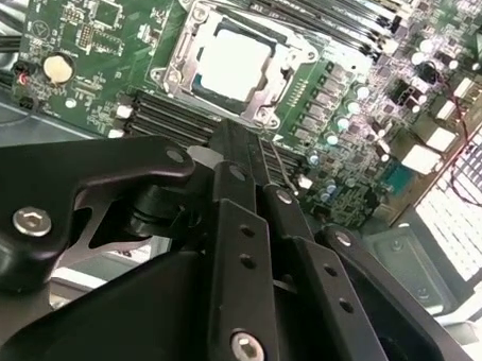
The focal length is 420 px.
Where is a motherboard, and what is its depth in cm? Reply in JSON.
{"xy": [323, 34], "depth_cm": 28.6}
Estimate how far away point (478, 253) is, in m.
0.246
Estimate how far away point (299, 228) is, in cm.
11.4
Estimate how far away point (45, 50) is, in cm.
29.8
